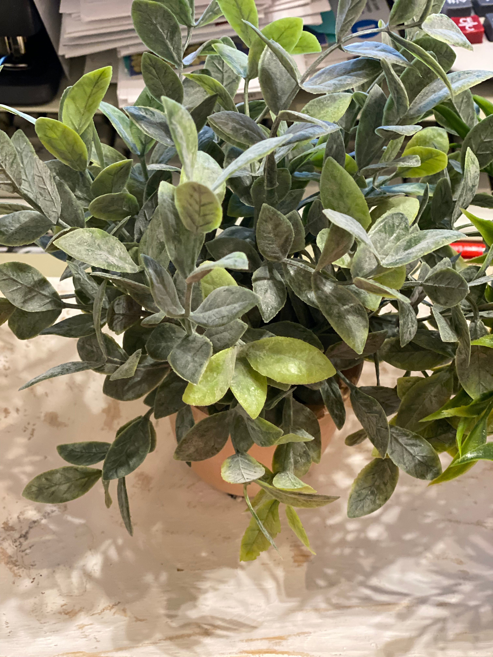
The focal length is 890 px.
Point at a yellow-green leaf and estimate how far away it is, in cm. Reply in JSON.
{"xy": [288, 360], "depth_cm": 41.0}
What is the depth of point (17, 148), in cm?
39.7
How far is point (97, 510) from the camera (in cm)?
60.8
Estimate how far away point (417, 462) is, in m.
0.47
